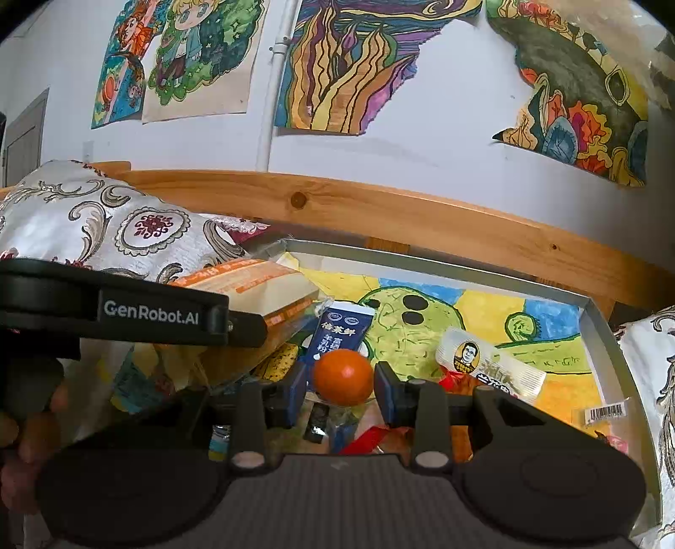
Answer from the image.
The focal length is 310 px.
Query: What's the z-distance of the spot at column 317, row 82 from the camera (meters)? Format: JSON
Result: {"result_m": 0.35}
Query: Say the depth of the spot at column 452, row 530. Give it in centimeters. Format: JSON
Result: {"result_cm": 4}
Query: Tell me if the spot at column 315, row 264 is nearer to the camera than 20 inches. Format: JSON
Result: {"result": true}
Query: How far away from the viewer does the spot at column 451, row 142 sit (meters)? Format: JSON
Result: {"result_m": 0.33}
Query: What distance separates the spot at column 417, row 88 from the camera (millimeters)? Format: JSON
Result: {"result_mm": 320}
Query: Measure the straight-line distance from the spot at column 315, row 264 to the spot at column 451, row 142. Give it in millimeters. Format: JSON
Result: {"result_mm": 220}
